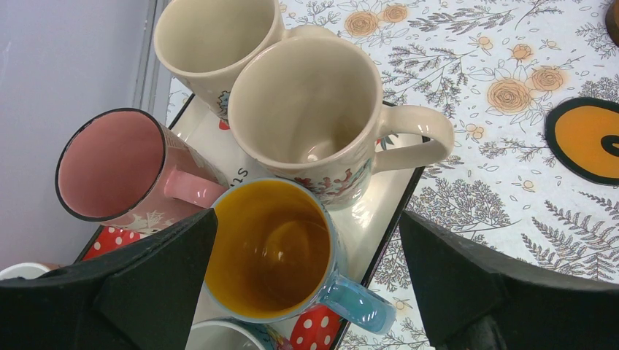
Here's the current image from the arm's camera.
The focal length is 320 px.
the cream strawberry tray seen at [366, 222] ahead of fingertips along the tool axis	7 cm
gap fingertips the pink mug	19 cm
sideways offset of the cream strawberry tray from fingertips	5 cm to the right
